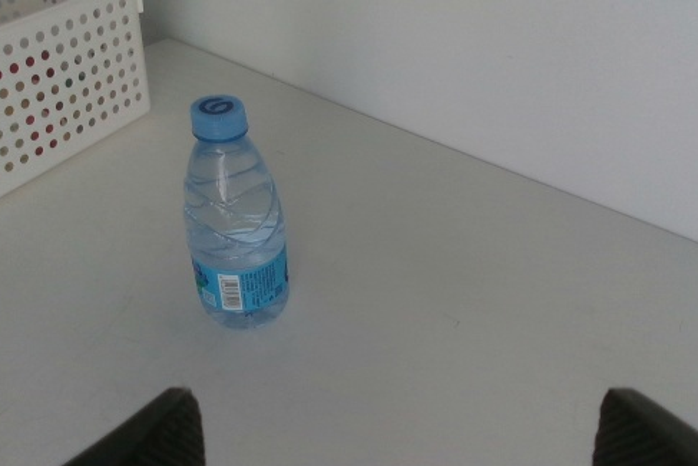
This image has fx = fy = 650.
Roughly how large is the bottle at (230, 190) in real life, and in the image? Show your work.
Physical size ≈ 16.3 cm
Endpoints: (220, 96), (246, 327)
Apparent size = √((246 − 220)² + (327 − 96)²) = 232 px
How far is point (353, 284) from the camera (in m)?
0.515
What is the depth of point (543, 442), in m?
0.409
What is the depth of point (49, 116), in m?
0.585
